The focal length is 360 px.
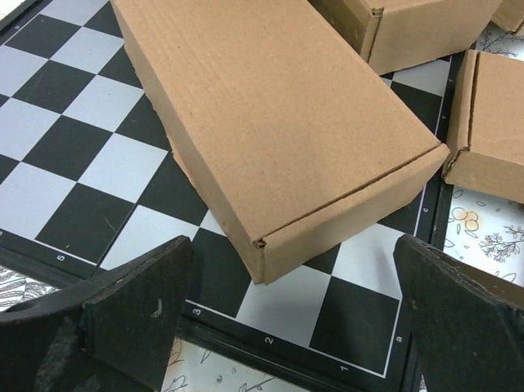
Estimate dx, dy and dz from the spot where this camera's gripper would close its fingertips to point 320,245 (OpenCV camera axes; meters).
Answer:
(0.013, 0.002, 0.008)

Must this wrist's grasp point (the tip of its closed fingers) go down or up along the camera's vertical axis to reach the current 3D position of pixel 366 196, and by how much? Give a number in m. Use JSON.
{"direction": "up", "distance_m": 0.020}

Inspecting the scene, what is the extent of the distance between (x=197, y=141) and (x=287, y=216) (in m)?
0.050

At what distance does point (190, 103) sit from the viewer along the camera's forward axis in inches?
6.20

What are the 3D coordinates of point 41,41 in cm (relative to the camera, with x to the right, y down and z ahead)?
(-14.7, -10.3, 25.1)

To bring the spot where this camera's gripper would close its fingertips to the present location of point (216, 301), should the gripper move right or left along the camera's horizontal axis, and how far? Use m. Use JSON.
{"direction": "left", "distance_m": 0.034}

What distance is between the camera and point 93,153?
0.207 m

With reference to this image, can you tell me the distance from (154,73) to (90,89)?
0.086 meters

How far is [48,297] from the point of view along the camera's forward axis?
9.1cm

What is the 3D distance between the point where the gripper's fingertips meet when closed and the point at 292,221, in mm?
21

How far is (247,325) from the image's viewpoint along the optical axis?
161mm

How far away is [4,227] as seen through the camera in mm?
188

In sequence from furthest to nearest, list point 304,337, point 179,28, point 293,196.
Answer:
point 179,28
point 304,337
point 293,196

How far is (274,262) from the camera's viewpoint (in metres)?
0.143

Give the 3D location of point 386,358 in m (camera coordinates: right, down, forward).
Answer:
(0.056, 0.073, 0.153)

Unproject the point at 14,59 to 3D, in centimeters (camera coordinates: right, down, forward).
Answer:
(-16.0, -8.9, 24.4)

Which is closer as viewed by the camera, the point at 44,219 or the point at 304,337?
the point at 304,337

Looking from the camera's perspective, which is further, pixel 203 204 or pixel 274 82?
pixel 203 204

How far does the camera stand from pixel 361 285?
0.553 ft

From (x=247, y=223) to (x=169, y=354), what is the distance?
0.173 feet

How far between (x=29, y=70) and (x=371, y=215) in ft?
0.757

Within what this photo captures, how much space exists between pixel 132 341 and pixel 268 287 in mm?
80

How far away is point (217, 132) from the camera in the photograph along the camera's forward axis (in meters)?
0.150

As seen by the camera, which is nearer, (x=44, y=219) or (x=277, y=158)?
(x=277, y=158)

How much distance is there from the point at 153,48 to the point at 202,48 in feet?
0.076

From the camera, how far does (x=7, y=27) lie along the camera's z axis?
258mm

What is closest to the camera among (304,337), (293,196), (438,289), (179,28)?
(438,289)
